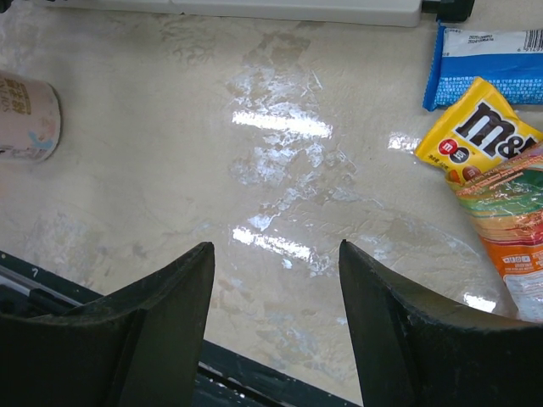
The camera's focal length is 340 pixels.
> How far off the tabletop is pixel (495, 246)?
43 mm
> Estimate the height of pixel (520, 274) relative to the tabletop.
44 mm
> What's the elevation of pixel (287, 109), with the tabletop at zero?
0 mm
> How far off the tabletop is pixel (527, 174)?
51 mm
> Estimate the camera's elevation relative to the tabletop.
292 mm
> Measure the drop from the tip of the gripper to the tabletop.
155 mm
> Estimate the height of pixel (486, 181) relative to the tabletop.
49 mm
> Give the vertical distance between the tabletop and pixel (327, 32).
0 mm
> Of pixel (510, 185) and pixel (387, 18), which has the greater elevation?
pixel (510, 185)
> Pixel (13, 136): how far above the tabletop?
55 mm
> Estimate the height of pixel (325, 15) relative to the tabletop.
18 mm
